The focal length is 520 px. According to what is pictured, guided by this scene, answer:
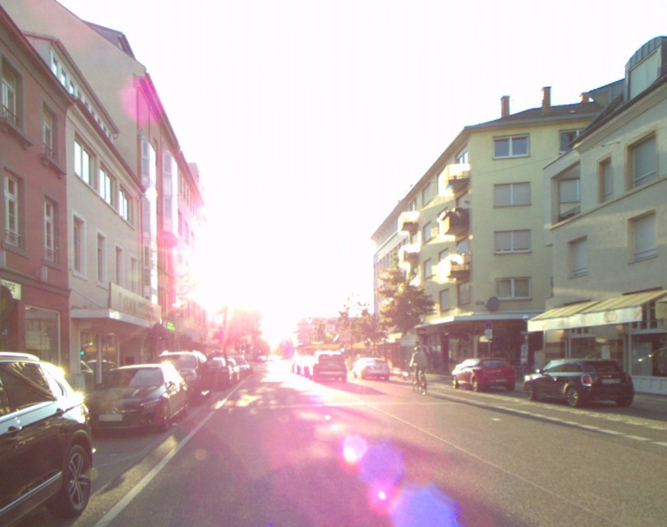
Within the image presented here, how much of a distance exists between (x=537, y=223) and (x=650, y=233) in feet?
50.6

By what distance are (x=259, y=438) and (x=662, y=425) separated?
30.1ft

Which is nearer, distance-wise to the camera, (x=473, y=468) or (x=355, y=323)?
(x=473, y=468)

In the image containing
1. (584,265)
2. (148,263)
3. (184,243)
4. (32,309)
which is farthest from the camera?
(184,243)

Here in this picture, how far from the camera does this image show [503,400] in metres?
18.0

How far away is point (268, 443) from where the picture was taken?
9.30m

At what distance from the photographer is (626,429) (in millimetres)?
11341

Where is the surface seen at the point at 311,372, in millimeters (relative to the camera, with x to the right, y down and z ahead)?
(-1394, 6636, 30804)

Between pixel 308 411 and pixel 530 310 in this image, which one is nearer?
pixel 308 411

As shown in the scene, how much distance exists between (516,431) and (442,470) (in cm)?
431

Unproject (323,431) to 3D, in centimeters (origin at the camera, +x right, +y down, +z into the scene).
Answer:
(-21, 350, 1039)

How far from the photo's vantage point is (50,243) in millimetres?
15908

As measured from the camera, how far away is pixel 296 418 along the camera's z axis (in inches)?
499

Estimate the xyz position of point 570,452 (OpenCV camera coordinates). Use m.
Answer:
(3.82, 3.08, 8.30)

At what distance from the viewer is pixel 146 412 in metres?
10.0

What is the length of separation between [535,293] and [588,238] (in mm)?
11413

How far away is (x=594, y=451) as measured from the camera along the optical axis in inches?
331

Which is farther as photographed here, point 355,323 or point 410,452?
point 355,323

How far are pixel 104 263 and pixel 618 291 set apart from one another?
20.2 m

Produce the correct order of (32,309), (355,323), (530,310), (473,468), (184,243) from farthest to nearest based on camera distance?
(355,323), (184,243), (530,310), (32,309), (473,468)

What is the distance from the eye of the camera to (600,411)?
1483cm

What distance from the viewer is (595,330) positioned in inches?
877

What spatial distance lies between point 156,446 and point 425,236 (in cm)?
3958
